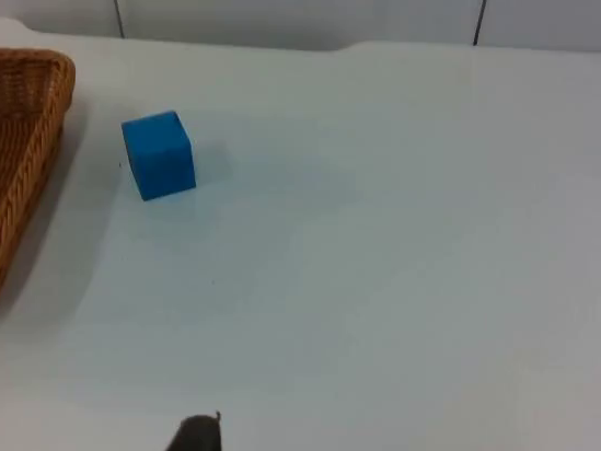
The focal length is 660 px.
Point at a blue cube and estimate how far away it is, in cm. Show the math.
Pixel: (159, 150)
Edges: (150, 116), (170, 193)
Apparent size = sqrt((170 - 150)**2 + (193 - 116)**2) = 80 px
Real size ~ 6.6 cm
Distance from the camera = focal length * real size / apparent size = 660 * 6.6 / 80 = 54.5 cm
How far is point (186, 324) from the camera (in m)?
0.490
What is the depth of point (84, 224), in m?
0.563
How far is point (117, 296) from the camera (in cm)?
51.1
